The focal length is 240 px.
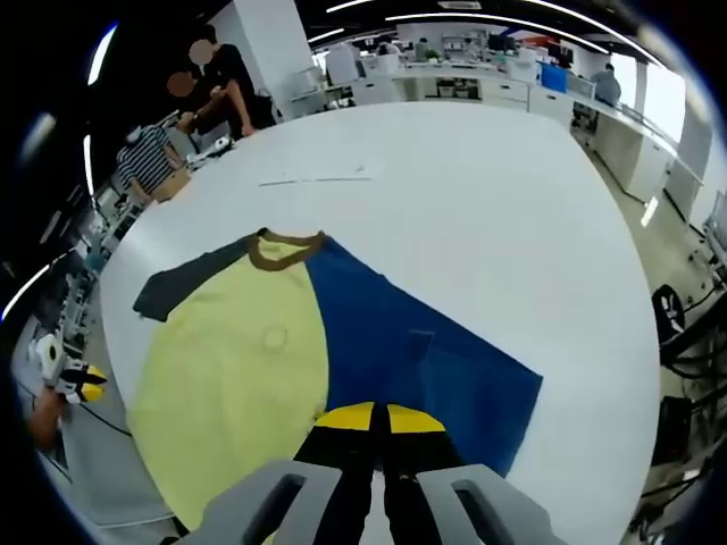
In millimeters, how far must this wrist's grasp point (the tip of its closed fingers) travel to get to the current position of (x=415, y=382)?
53

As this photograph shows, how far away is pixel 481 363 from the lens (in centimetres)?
17.2

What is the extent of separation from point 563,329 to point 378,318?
18.3 centimetres

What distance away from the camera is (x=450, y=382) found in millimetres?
166

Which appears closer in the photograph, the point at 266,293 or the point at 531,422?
the point at 531,422

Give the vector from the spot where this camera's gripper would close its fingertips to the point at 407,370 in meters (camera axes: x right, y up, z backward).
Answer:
(0.016, -0.009, -0.058)

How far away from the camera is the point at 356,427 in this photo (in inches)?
3.32

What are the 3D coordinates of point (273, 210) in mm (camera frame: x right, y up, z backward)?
(-179, 144, -386)

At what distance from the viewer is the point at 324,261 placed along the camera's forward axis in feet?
0.901

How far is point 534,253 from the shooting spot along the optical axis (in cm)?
22.7

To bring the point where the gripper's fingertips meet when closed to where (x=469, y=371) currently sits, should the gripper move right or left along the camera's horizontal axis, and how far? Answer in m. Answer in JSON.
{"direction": "right", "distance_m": 0.063}

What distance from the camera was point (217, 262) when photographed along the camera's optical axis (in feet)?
1.105

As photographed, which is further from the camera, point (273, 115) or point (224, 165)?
point (273, 115)

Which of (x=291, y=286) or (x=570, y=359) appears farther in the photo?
(x=291, y=286)

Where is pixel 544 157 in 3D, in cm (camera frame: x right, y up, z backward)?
(34.9, 27.3, -33.9)

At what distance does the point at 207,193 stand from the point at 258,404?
71.6 centimetres

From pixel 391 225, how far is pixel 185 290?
0.358m

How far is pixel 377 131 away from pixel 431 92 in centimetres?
426.5

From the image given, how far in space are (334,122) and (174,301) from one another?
2.356 ft

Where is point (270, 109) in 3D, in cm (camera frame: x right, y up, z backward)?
(-59.3, 105.4, -100.0)

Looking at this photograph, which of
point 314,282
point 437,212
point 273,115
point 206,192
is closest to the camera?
point 314,282

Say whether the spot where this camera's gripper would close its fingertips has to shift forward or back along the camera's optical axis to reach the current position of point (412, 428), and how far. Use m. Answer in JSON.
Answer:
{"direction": "back", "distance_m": 0.044}

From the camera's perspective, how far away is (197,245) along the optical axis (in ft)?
1.322

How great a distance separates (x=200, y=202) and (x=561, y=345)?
0.870m

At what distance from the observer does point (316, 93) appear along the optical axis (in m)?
1.758

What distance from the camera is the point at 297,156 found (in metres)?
0.526

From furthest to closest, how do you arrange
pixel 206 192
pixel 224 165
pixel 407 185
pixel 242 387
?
1. pixel 224 165
2. pixel 206 192
3. pixel 407 185
4. pixel 242 387
